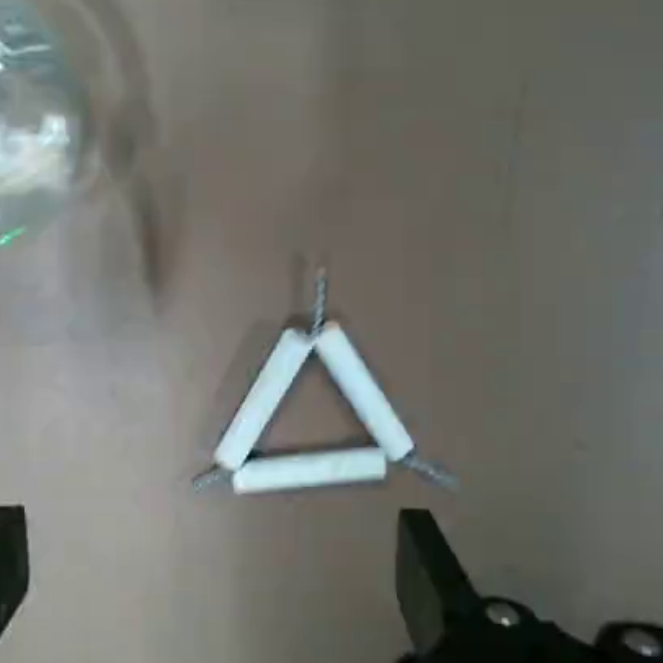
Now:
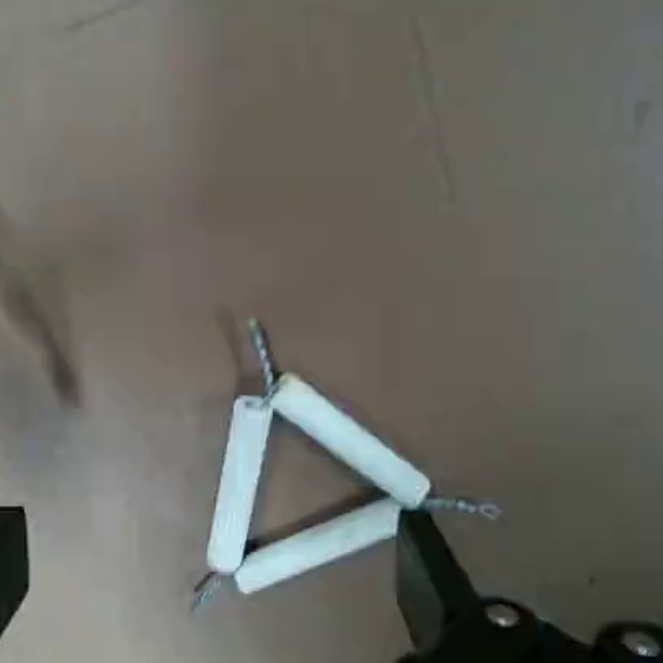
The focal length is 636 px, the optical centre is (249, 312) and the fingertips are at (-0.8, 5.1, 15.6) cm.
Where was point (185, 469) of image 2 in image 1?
[221, 374]
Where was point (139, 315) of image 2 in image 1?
[231, 239]
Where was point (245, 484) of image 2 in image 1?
[267, 402]
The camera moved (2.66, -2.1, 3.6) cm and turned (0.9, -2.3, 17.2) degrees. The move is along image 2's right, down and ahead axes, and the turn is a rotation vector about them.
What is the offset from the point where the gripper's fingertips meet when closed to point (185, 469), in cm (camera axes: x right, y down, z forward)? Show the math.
Match in image 1: (221, 374)
Lens distortion: small
Corrected for the turn = (221, 374) rotated by (-0.9, 2.3, -17.2) degrees = (267, 386)
Disparity in y = 386 − 469 = -83 px
Pixels from centre = 386 − 312 = 74 px
Depth = (focal length × move down − pixels from centre × move ahead) / disparity = (636 × (-2.1) − 74 × 3.6) / (-83) = (-1335.6 − 266.4) / (-83) = -1602 / (-83) = 19.3 cm
Right of the camera = (x − centre x) × depth / focal length = (185 − 249) × 19.3 / 636 = -1.9 cm
Down from the camera = (y − centre y) × depth / focal length = (469 − 312) × 19.3 / 636 = 4.8 cm
From the fingertips = (right, down, depth) − fingertips = (-1.9, 4.8, 19.3) − (-0.8, 5.1, 15.6) = (-1.1, -0.3, 3.7) cm
Between the fingers? no
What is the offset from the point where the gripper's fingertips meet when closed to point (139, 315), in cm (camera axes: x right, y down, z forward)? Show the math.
Match in image 1: (231, 239)
Lens distortion: small
Corrected for the turn = (231, 239) rotated by (-0.9, 2.3, -17.2) degrees = (237, 254)
Disparity in x = 237 − 139 = 98 px
Pixels from centre = 237 − 249 = -12 px
Depth = (focal length × move right − pixels from centre × move ahead) / disparity = (636 × 2.66 − (-12) × 3.6) / 98 = (1691.76 − (-43.2)) / 98 = 1734.96 / 98 = 17.7 cm
Right of the camera = (x − centre x) × depth / focal length = (139 − 249) × 17.7 / 636 = -3.1 cm
Down from the camera = (y − centre y) × depth / focal length = (315 − 312) × 17.7 / 636 = 0.1 cm
From the fingertips = (right, down, depth) − fingertips = (-3.1, 0.1, 17.7) − (-0.8, 5.1, 15.6) = (-2.3, -5.0, 2.1) cm
Between the fingers? no
